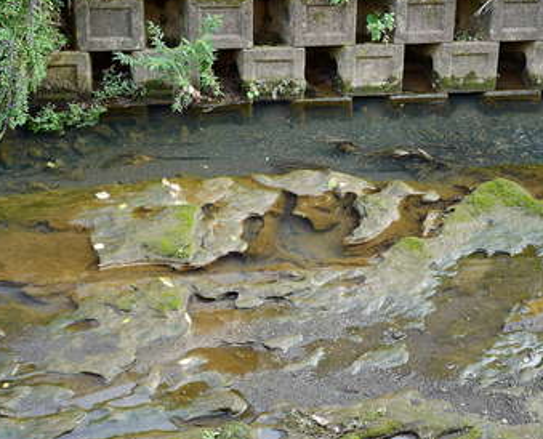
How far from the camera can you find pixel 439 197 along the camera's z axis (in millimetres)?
6302

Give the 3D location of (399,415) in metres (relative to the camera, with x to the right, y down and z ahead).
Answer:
(0.56, 0.86, 4.08)

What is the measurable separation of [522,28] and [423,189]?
2.48 m

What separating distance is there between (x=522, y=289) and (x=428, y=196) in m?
1.27

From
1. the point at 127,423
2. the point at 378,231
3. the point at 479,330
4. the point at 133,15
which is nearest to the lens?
the point at 127,423

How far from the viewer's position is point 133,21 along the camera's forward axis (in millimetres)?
7356

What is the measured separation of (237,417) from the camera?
4.11 metres

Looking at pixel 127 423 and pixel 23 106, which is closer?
pixel 127 423

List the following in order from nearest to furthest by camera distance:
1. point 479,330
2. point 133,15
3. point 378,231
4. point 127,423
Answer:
point 127,423, point 479,330, point 378,231, point 133,15

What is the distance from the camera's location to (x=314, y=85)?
8.13 meters

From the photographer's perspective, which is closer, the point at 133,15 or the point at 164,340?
the point at 164,340

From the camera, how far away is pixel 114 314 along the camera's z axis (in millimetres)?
4837

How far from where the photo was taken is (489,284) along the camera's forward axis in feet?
17.2

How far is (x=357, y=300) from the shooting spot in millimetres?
5034

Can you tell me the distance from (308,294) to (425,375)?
910 millimetres

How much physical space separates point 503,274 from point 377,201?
44.4 inches

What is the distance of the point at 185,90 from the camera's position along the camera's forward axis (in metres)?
7.33

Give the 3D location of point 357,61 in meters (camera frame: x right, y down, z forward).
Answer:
(0.73, -1.33, 7.88)

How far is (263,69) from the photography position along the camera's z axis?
25.4 ft

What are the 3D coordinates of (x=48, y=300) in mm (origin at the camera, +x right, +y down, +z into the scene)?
(-1186, 431, 4962)

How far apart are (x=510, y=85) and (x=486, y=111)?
0.53 m

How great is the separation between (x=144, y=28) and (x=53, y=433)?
428 centimetres

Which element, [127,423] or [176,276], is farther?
[176,276]
